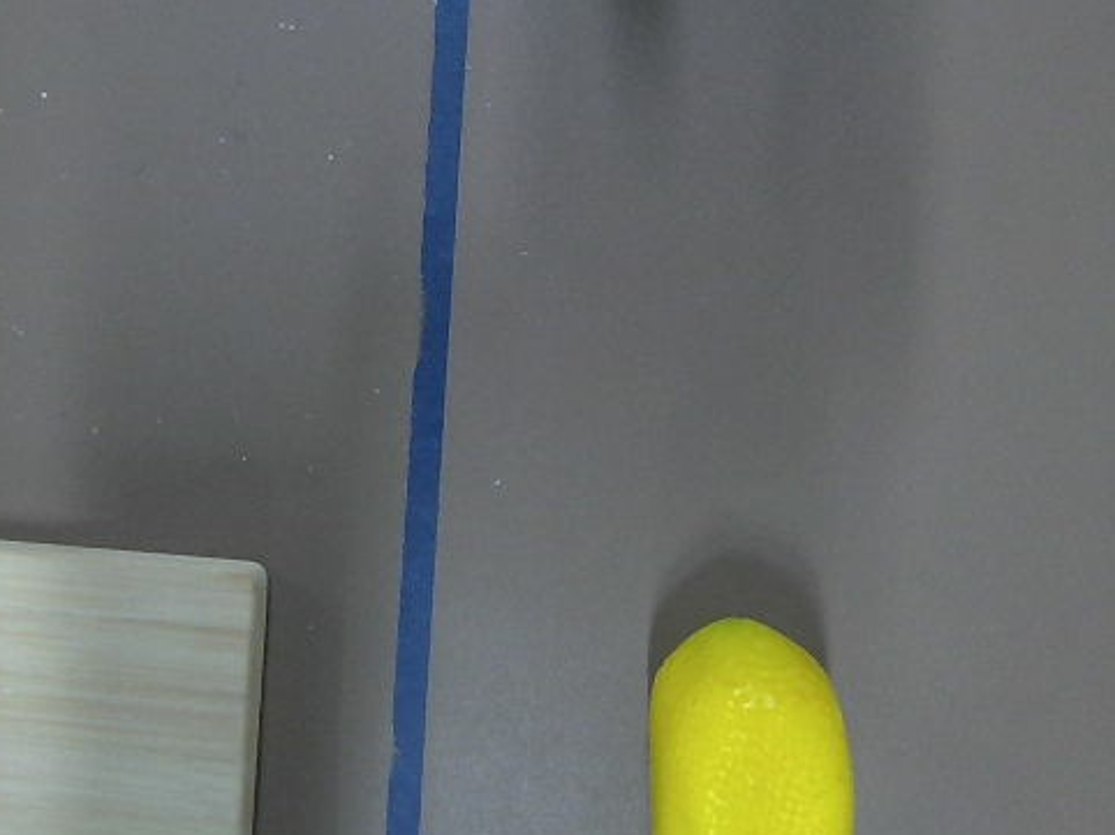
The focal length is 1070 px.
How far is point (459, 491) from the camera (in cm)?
31.8
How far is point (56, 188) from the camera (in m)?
0.328
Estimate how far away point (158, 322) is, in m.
0.326
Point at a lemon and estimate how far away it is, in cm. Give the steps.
Pixel: (750, 750)
Endpoints: (653, 770), (850, 770)
Size in pixels = 850 − 653 = 197 px
Real size ≈ 5.0 cm
Depth = focal length × real size ÷ size in pixels = 1070 × 5.0 ÷ 197 = 27.2 cm
